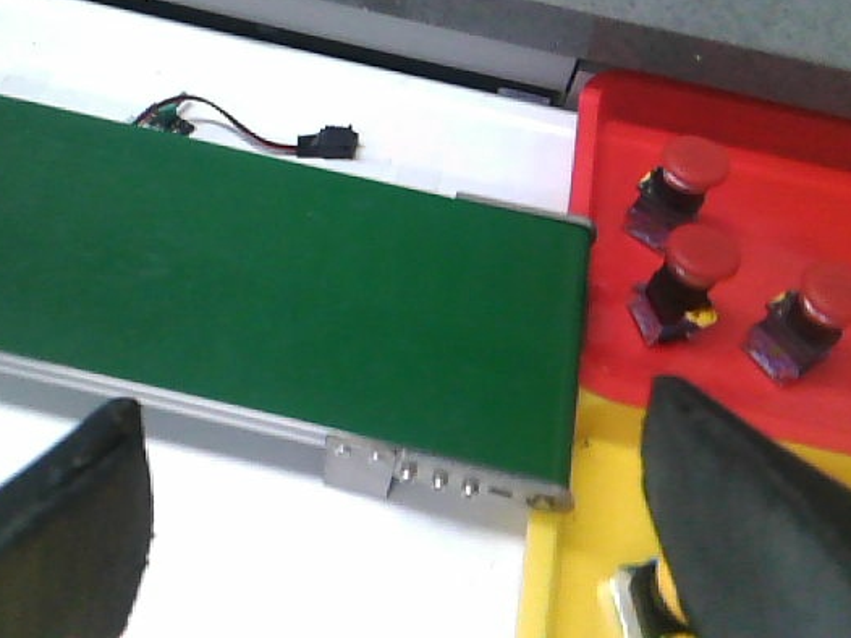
[request] Give me the depth of the red button at (702, 256). Roughly is fine.
[reply] Looks like 416 mm.
[request] How far is the red button at (702, 256) laterally from where the fingertips are? Roughly is fine.
[reply] Around 159 mm right.
